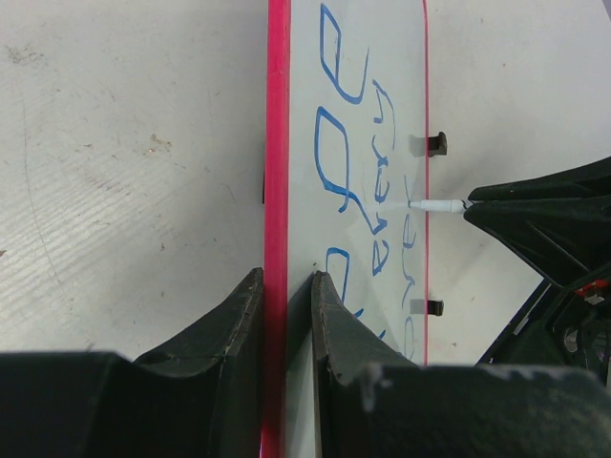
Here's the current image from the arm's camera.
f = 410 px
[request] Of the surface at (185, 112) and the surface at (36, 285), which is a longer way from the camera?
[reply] the surface at (185, 112)
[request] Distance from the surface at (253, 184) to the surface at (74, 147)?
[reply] about 5.0 in
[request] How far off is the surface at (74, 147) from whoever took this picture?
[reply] about 10.8 in
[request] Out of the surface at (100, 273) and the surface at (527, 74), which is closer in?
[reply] the surface at (100, 273)
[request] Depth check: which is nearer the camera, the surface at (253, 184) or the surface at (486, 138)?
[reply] the surface at (253, 184)
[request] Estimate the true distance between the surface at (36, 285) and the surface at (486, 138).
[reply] about 16.9 in
